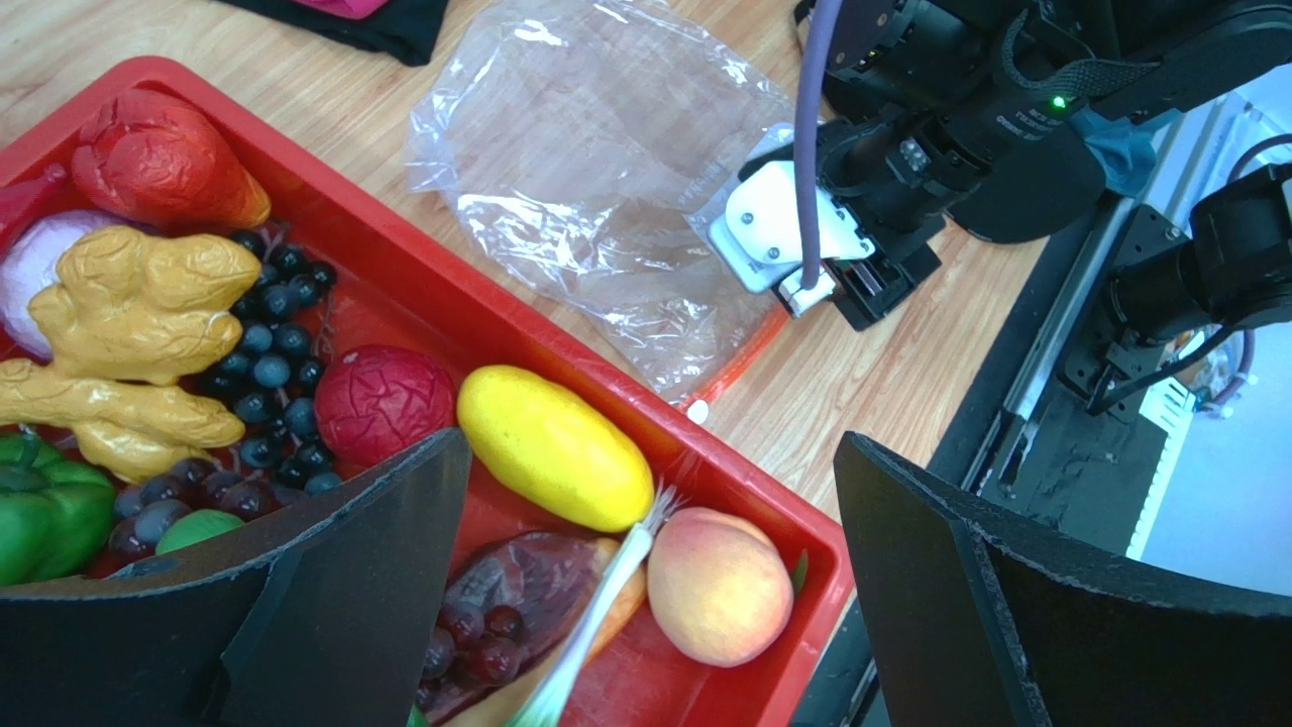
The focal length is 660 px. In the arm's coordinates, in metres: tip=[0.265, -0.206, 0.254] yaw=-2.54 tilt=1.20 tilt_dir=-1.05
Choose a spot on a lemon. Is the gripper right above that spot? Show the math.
Lemon: pixel (553, 450)
Where the gripper would land: (567, 530)
Error right in the image ≈ -0.013 m
Error up in the image ≈ 0.034 m
Image right, in the arm's axes = (cos(yaw), sin(yaw)) = (cos(-2.54), sin(-2.54)) = (-0.824, -0.566)
Image up, in the arm's axes = (-sin(yaw), cos(yaw)) = (0.566, -0.824)
Move = error right × image right + error up × image up = -0.013 × (-0.824, -0.566) + 0.034 × (0.566, -0.824) = (0.030, -0.021) m
Goal = tip + move = (0.265, -0.206) + (0.030, -0.021) = (0.295, -0.227) m
Distance to move = √(0.030² + (-0.021)²) = 0.037 m
Lined up (within 0.02 m)? 0.037 ≥ 0.02, so no
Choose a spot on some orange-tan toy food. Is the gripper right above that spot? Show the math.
Orange-tan toy food: pixel (136, 324)
Where the gripper would land: (567, 530)
Error right in the image ≈ -0.196 m
Error up in the image ≈ 0.075 m
Image right, in the arm's axes = (cos(yaw), sin(yaw)) = (cos(-2.54), sin(-2.54)) = (-0.824, -0.566)
Image up, in the arm's axes = (-sin(yaw), cos(yaw)) = (0.566, -0.824)
Move = error right × image right + error up × image up = -0.196 × (-0.824, -0.566) + 0.075 × (0.566, -0.824) = (0.204, 0.049) m
Goal = tip + move = (0.265, -0.206) + (0.204, 0.049) = (0.469, -0.157) m
Distance to move = √(0.204² + 0.049²) = 0.210 m
Lined up (within 0.02 m)? 0.210 ≥ 0.02, so no
